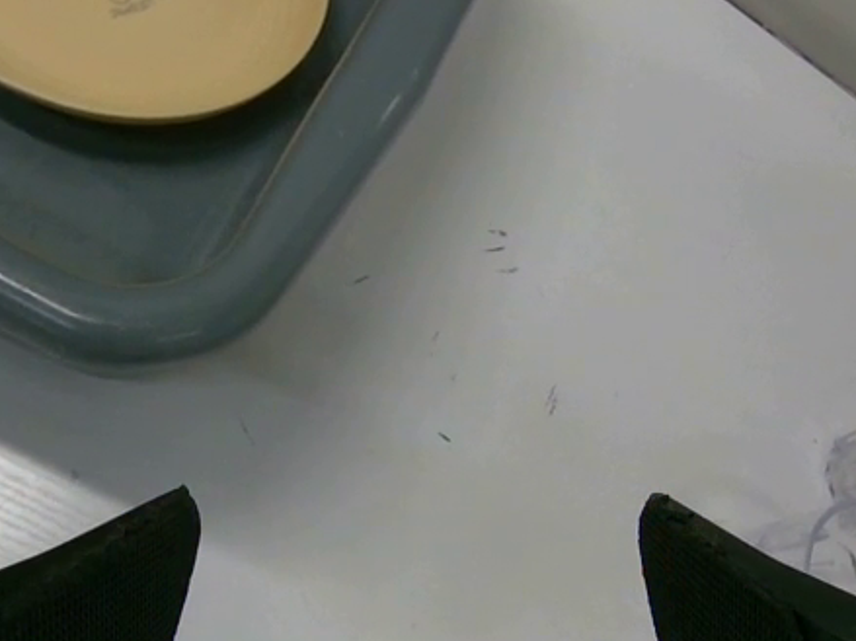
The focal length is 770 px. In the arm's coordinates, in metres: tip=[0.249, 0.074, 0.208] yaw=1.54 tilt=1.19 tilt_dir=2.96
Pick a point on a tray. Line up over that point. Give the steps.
Tray: at (114, 246)
Spot straight below the gripper: (271, 581)
Offset right in the image: about -0.079 m
Offset up in the image: about 0.140 m
Image right, in the arm's axes = (cos(yaw), sin(yaw)) = (cos(1.54), sin(1.54)) = (0.031, 1.000)
Image up, in the arm's axes = (-sin(yaw), cos(yaw)) = (-1.000, 0.031)
Move = offset right * image right + offset up * image up = -0.079 * (0.031, 1.000) + 0.140 * (-1.000, 0.031) = (-0.142, -0.075) m
Target = tip + move = (0.249, 0.074) + (-0.142, -0.075) = (0.107, -0.001) m
Length of the move = sqrt((-0.142)^2 + (-0.075)^2) = 0.161 m
Lined up already (within 0.02 m)? 0.161 >= 0.02, so no
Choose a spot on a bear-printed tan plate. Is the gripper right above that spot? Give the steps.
Bear-printed tan plate: at (119, 36)
Spot straight below the gripper: (271, 581)
Offset right in the image: about -0.090 m
Offset up in the image: about 0.243 m
Image right, in the arm's axes = (cos(yaw), sin(yaw)) = (cos(1.54), sin(1.54)) = (0.031, 1.000)
Image up, in the arm's axes = (-sin(yaw), cos(yaw)) = (-1.000, 0.031)
Move = offset right * image right + offset up * image up = -0.090 * (0.031, 1.000) + 0.243 * (-1.000, 0.031) = (-0.246, -0.082) m
Target = tip + move = (0.249, 0.074) + (-0.246, -0.082) = (0.003, -0.008) m
Length of the move = sqrt((-0.246)^2 + (-0.082)^2) = 0.259 m
Lined up (within 0.02 m)? 0.259 >= 0.02, so no
